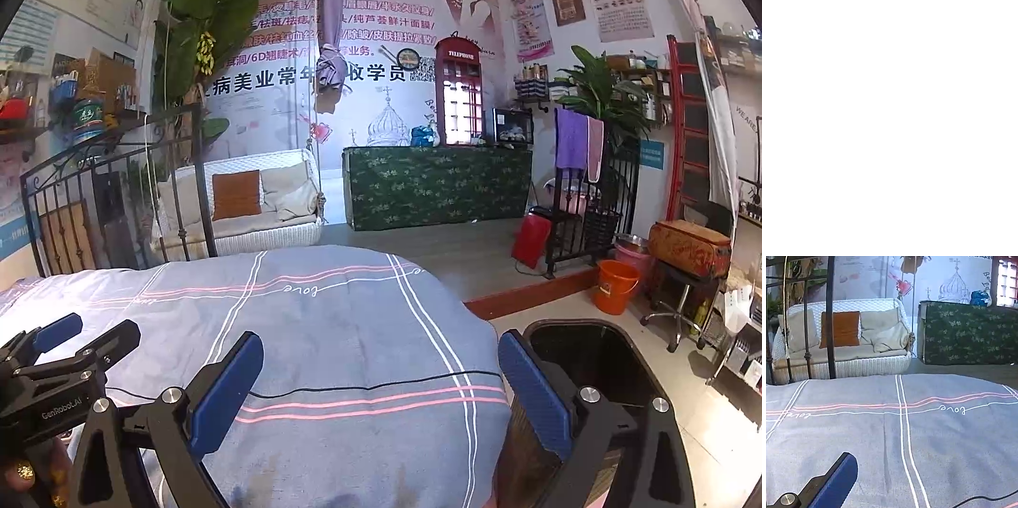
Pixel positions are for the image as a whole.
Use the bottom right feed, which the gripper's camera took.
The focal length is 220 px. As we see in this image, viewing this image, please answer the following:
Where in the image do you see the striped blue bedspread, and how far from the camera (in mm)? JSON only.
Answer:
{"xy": [908, 430], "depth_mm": 411}

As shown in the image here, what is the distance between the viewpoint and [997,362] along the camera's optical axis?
251.9cm

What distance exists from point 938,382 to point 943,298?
2.374 meters

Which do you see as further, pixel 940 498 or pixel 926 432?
pixel 926 432

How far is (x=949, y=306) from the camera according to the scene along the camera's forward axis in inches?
90.70

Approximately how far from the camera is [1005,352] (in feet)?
8.122

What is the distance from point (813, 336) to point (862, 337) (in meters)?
0.463

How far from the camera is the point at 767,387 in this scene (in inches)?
26.09

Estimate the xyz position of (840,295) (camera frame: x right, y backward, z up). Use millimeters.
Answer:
(-690, -2560, 1070)

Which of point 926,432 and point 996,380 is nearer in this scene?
point 926,432

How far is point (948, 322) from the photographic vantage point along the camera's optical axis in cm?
235.5

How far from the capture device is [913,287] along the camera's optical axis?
8.508 feet

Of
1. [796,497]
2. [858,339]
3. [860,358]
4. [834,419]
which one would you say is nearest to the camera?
[796,497]

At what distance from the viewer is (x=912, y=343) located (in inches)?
62.54

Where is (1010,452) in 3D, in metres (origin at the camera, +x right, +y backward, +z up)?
(0.192, -0.309, -0.119)

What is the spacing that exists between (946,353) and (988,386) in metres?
1.943

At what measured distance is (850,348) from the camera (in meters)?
1.791

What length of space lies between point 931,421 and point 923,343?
213.7cm
